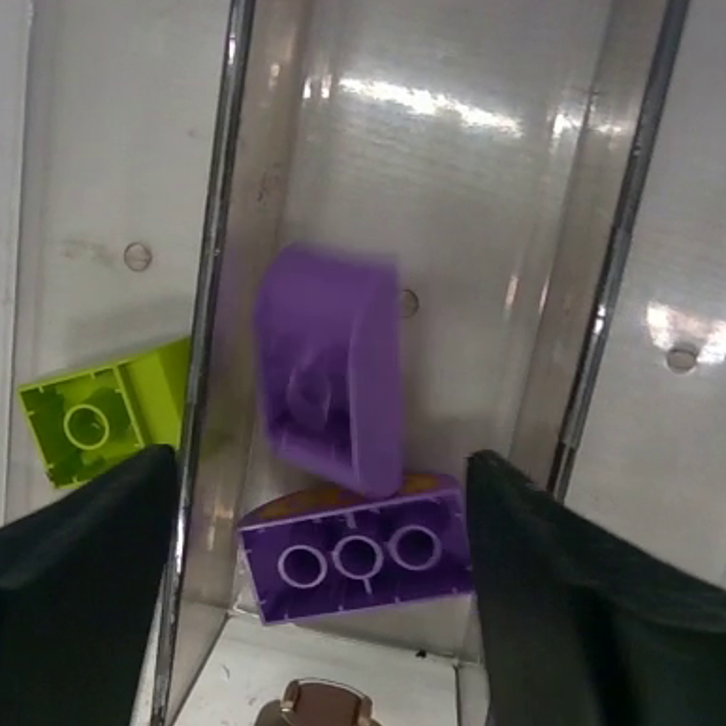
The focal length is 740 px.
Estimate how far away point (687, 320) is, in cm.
19.6
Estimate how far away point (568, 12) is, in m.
0.18
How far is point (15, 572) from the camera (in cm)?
8.4
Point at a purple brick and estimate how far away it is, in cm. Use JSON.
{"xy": [326, 548], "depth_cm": 20.1}
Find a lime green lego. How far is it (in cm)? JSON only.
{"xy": [100, 414], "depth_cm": 20.0}
